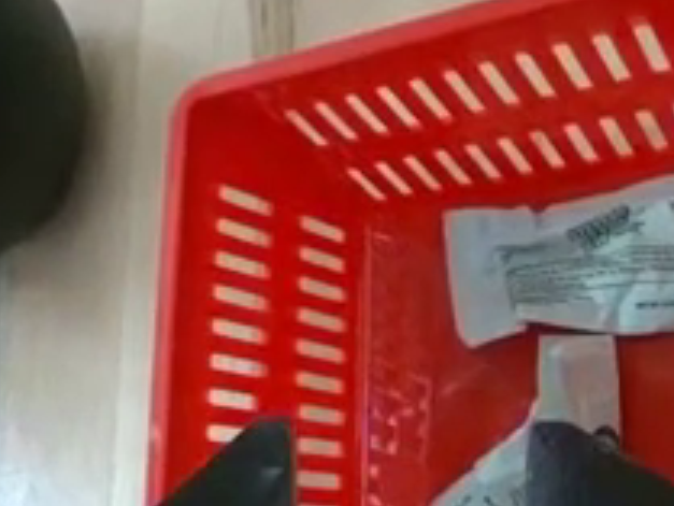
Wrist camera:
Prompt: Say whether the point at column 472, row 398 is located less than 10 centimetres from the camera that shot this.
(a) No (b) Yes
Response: a

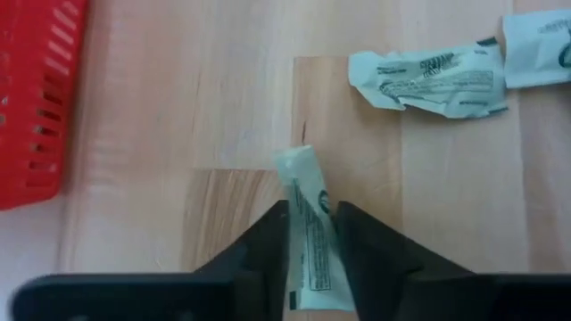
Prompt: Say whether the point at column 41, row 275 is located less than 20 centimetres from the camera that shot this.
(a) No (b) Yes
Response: b

